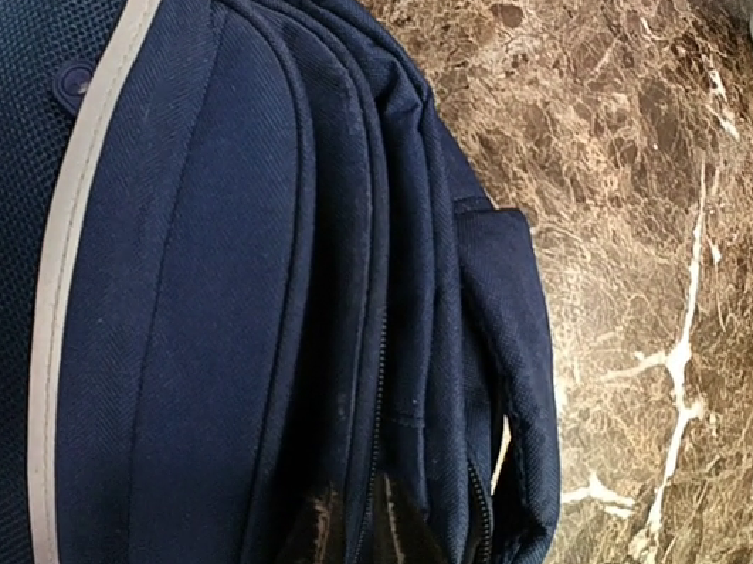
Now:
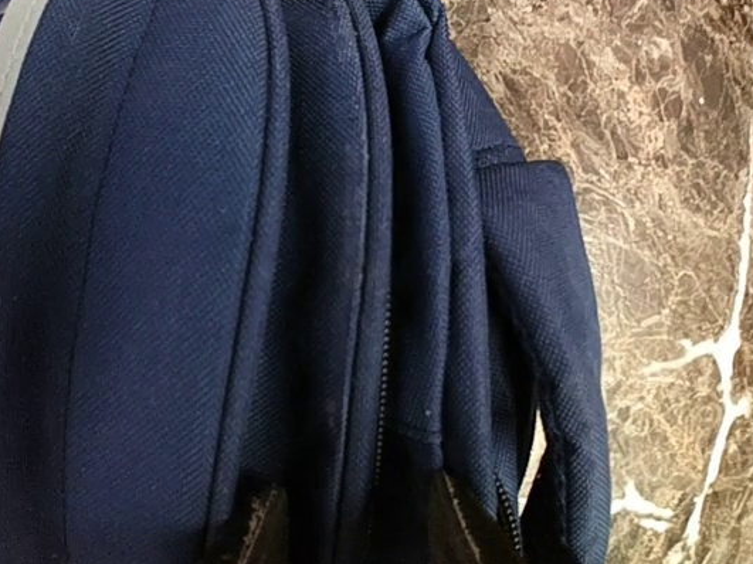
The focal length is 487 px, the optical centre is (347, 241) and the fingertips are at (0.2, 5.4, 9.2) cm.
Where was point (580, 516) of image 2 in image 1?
[535, 480]
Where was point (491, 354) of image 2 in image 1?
[467, 358]
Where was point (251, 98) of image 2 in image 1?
[286, 169]
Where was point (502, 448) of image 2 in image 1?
[477, 431]
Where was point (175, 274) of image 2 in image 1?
[229, 303]
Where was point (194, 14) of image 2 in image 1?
[240, 101]
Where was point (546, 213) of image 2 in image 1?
[508, 249]
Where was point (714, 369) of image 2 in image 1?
[666, 377]
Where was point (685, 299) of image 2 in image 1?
[637, 318]
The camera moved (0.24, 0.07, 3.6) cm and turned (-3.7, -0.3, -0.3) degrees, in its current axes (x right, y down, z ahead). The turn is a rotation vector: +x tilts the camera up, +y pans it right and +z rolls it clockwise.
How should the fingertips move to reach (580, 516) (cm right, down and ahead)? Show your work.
Same point in image 1: (535, 480)
Lens distortion: too large to triangulate
Depth by eye ≈ 8.0 cm
Right of the camera ≈ 4.7 cm
Down from the camera ≈ 5.6 cm
From the fingertips = (right, down, depth) - fingertips = (4.7, 5.6, 8.0) - (0.2, 5.4, 9.2) = (4.5, 0.2, -1.2) cm
If I closed now, would that point be between the fingertips? maybe
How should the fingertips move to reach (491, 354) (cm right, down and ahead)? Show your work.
Same point in image 1: (467, 358)
Lens distortion: small
Corrected for the turn = (467, 358) rotated by (3.7, 0.3, 0.3) degrees = (468, 326)
Parallax in y = 326 - 354 = -28 px
Pixels from centre = 326 - 241 = 85 px
Depth = (focal length * move down - pixels from centre * move ahead) / parallax = (487 * 0.07 - 85 * 3.6) / (-28) = (34.09 - 306) / (-28) = -271.91 / (-28) = 9.7 cm
Right of the camera ≈ 3.0 cm
Down from the camera ≈ 2.4 cm
From the fingertips = (right, down, depth) - fingertips = (3.0, 2.4, 9.7) - (0.2, 5.4, 9.2) = (2.8, -3.0, 0.5) cm
If I closed now, would that point be between the fingertips? no
